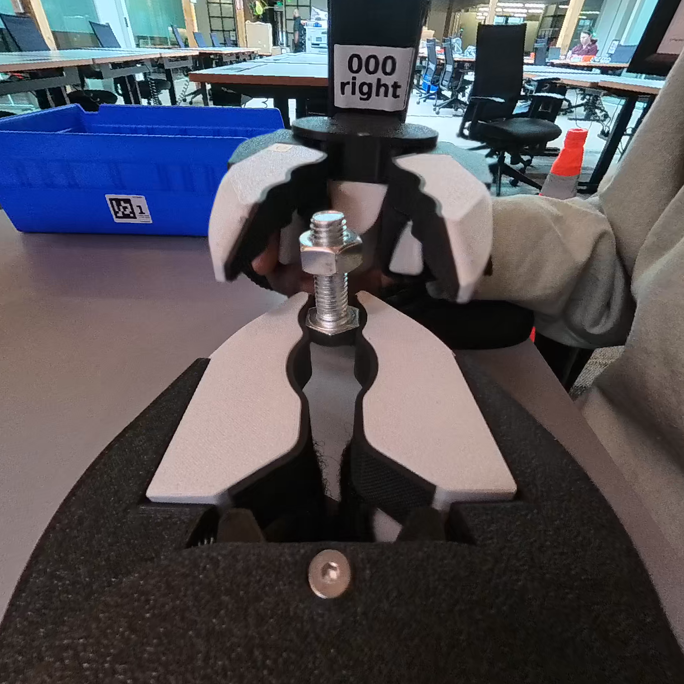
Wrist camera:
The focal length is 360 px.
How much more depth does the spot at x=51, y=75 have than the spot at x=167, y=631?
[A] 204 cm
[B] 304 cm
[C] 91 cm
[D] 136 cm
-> A
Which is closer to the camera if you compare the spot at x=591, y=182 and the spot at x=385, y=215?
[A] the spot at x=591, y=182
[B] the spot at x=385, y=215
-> B
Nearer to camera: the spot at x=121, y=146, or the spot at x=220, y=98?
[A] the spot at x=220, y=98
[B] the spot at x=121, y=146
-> B
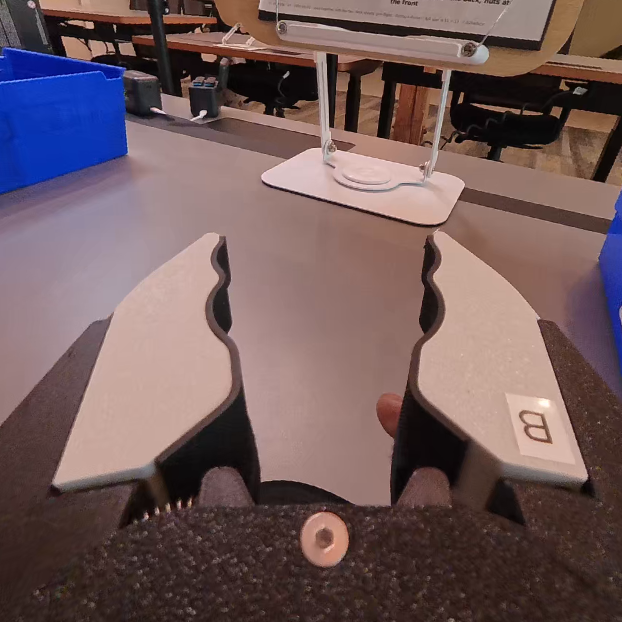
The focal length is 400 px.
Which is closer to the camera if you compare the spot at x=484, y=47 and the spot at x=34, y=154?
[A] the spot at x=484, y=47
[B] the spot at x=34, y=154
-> A
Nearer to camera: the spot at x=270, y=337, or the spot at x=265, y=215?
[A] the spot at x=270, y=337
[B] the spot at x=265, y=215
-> A
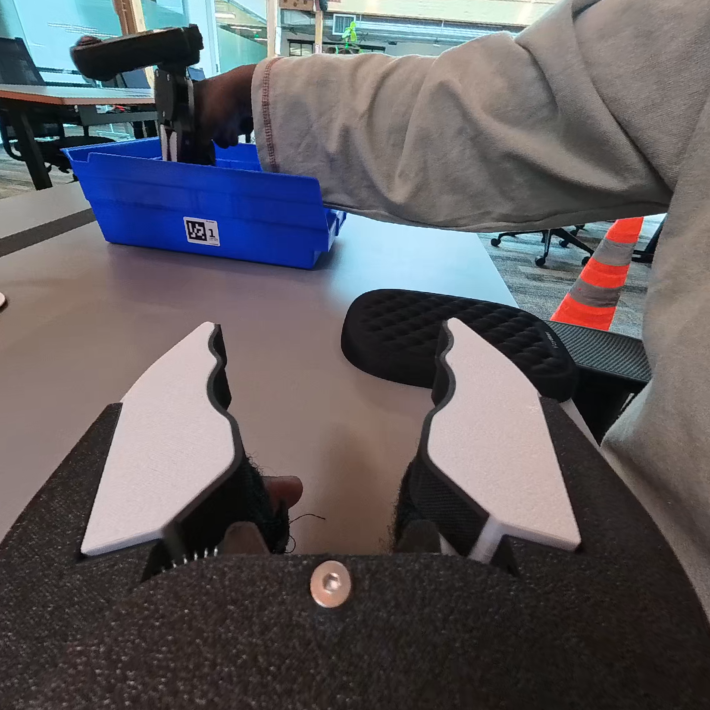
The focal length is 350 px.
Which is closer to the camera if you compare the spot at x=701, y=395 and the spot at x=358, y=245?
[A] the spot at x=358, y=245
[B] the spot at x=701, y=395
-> B
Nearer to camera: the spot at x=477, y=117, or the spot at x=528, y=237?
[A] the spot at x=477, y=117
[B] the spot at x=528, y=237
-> A
